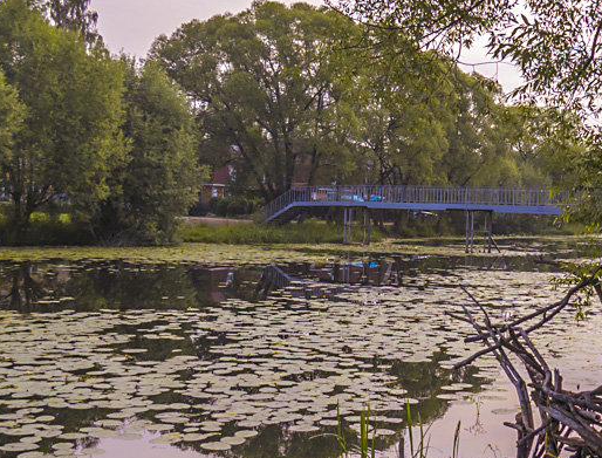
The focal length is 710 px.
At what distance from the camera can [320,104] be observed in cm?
4207

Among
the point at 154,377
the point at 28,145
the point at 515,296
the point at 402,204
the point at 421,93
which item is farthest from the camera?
the point at 402,204

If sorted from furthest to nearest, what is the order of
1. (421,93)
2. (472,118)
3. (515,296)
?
(472,118) → (515,296) → (421,93)

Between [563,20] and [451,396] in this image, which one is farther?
[451,396]

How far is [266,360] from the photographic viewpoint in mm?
8922

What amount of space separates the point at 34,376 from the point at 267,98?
34376 millimetres

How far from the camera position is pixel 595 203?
4.62 metres

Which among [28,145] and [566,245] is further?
[566,245]

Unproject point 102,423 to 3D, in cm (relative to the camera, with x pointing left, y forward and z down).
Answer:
(171, 665, 171)

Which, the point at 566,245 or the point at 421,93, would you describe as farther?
the point at 566,245

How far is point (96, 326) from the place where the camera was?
1125 centimetres

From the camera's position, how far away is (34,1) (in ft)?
103

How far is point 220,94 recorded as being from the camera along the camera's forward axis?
4172cm

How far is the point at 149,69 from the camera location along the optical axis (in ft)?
107

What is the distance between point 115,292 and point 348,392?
920cm

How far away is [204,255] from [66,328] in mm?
14862

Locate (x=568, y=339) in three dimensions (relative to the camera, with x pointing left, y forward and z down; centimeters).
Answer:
(-422, 1074, 175)

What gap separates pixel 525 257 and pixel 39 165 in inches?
789

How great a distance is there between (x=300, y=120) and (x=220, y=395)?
114 feet

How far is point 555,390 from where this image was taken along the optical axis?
17.1 feet

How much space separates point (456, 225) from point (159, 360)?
43.6 metres

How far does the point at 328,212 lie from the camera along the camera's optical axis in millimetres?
41357

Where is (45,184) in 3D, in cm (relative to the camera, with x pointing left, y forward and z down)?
(951, 2887, -170)
